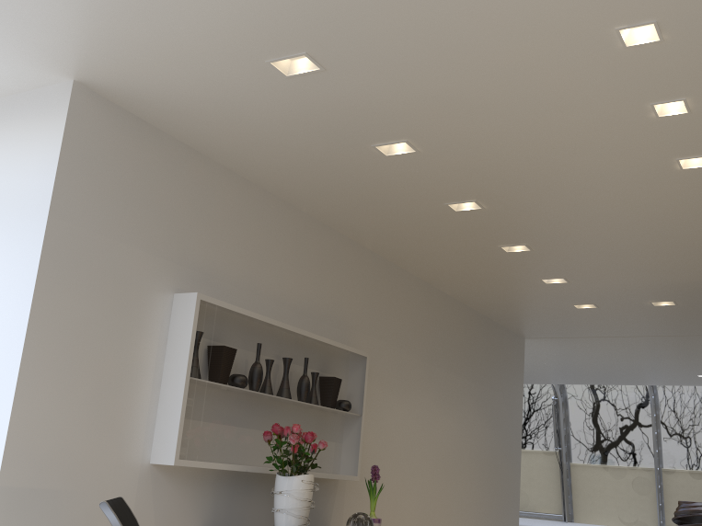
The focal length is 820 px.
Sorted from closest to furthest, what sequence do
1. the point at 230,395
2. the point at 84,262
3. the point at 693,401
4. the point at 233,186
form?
the point at 84,262, the point at 230,395, the point at 233,186, the point at 693,401

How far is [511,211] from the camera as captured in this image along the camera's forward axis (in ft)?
17.5

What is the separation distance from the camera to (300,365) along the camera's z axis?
526 centimetres

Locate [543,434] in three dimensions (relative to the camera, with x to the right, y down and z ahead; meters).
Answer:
(3.44, 3.07, 14.46)

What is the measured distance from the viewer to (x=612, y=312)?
25.8 ft

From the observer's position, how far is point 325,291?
5885 mm

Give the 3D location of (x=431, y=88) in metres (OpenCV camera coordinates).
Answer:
(0.38, -0.81, 3.80)

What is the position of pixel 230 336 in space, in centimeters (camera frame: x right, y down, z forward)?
(-69, 42, 468)

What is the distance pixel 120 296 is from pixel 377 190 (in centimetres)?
177

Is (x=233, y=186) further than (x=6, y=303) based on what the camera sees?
Yes

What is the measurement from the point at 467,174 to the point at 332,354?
1.63m

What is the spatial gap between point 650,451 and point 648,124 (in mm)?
10909

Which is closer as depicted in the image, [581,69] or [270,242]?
[581,69]

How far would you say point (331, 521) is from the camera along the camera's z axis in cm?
577

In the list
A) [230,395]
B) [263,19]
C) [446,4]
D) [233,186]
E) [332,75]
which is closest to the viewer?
[446,4]

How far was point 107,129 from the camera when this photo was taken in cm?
421

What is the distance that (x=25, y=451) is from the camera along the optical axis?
368cm

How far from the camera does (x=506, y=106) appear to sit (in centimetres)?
390

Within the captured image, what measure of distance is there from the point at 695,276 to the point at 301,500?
149 inches

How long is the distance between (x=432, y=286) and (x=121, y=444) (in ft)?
12.7

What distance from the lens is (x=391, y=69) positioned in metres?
3.66

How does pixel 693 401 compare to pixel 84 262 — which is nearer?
pixel 84 262

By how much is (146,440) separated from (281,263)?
1.58 metres
